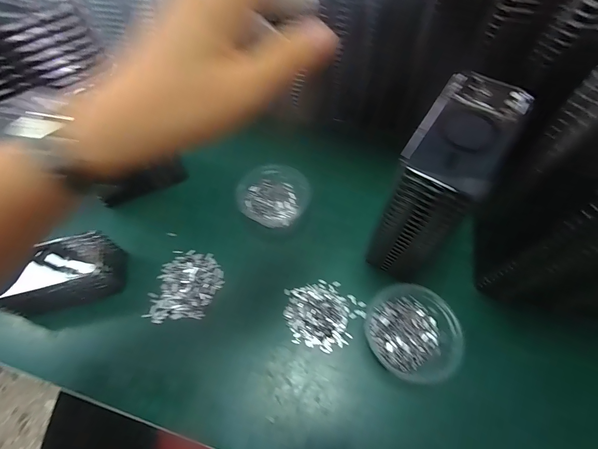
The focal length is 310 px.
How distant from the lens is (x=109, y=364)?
404 mm

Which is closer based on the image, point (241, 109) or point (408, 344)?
point (241, 109)

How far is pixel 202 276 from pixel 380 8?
0.495 metres

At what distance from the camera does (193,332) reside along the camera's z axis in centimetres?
42.6

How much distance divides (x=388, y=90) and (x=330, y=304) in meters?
0.375

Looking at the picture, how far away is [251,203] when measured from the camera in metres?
0.500

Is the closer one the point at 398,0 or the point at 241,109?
the point at 241,109

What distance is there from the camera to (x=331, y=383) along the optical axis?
389mm

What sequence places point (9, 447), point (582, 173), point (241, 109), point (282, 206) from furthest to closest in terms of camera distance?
point (9, 447) > point (282, 206) > point (582, 173) > point (241, 109)

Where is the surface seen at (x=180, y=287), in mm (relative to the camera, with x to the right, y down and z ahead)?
(-171, 91, 441)

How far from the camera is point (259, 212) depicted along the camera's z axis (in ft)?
1.646

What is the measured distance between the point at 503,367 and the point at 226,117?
21.41 inches

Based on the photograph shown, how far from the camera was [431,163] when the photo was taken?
266mm

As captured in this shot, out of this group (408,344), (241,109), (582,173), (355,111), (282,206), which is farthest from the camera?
(355,111)

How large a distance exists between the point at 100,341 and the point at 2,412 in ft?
3.537

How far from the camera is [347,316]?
0.427m

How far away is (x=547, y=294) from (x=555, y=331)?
7.5cm

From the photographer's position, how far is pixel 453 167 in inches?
10.33

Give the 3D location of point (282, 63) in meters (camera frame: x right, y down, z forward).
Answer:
(-0.009, -0.082, 0.157)

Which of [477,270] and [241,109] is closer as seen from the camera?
[241,109]

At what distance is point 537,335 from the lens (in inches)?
17.26

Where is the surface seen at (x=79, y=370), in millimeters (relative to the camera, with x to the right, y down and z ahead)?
(-287, 190, 400)
